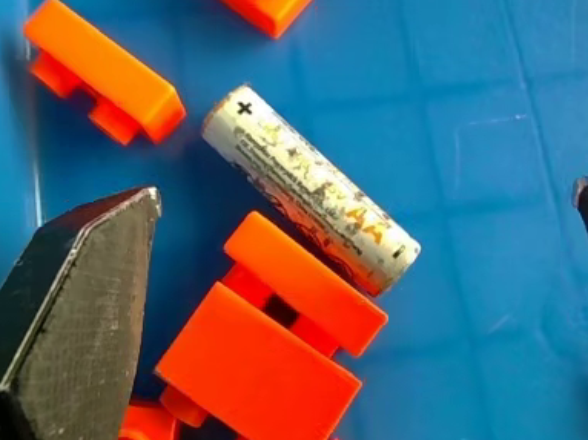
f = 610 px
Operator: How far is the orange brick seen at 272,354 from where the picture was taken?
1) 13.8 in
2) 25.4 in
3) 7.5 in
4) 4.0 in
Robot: 4
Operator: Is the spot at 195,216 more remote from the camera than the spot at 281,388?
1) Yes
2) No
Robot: 1
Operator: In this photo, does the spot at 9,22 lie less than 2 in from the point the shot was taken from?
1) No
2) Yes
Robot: 1
